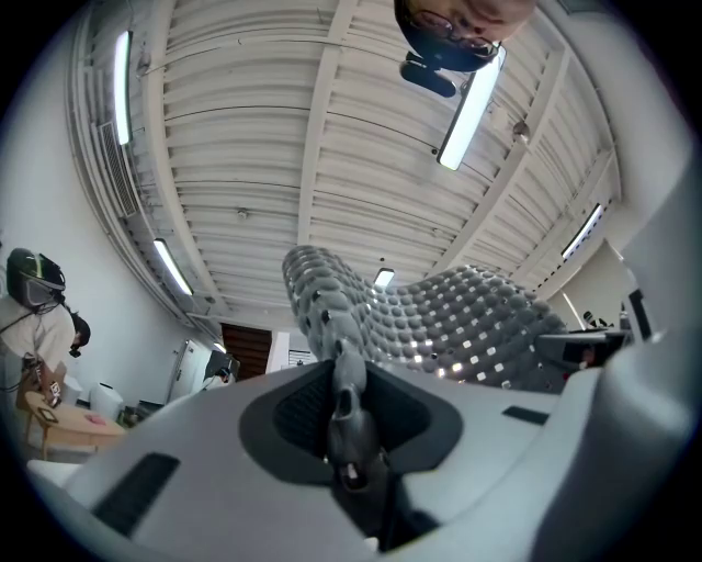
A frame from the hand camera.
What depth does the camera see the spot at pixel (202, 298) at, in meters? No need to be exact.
2.62 meters
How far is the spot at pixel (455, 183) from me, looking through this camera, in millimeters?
1409 millimeters
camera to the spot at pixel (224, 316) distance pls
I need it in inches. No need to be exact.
120 inches
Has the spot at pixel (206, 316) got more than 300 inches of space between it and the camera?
nope
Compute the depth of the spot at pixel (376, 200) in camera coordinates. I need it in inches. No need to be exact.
63 inches
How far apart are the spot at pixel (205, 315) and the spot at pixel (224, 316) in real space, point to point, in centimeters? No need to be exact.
44 centimeters
